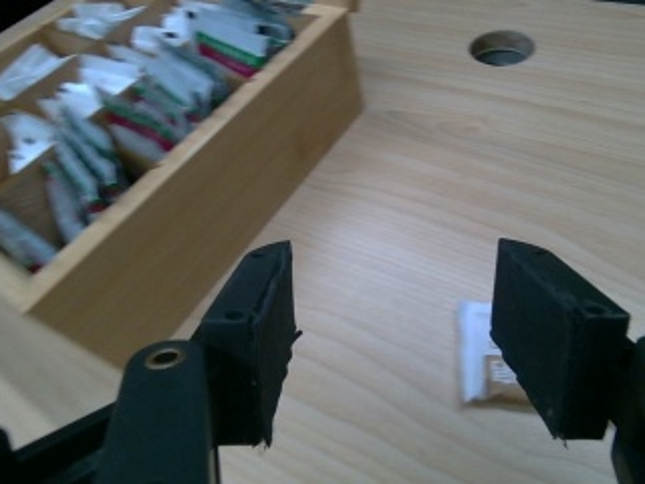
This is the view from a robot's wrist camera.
Operator: Is distance camera to the tea bag located at x=484, y=355 smaller than 47 cm? (yes/no)
Robot: yes
Operator: How far does the camera sit from point x=71, y=376? Tell me briefly.
Robot: Somewhere near 24.1 cm.
Operator: Judging from the image, how far is the tea bag located at x=484, y=355 from point x=450, y=168? Answer in a sentence.
Robot: It comes to 12.3 cm.
Operator: which one is more distant point x=103, y=255 or point x=450, y=168
Answer in a sentence.
Robot: It's point x=450, y=168.
Operator: How far is it from point x=123, y=253 over to point x=71, y=376? Answer in a sentence.
Robot: I get 9.0 cm.
Operator: Please report the distance between the lens and point x=478, y=442. Answer in a sentence.
Robot: The camera is 17.8 cm from point x=478, y=442.
Operator: How far off is point x=123, y=253 from whoever took this picture? Tell me briefly.
Robot: Around 19.9 cm.
Operator: Is point x=369, y=444 out past 9 cm from the camera? (yes/no)
Robot: yes
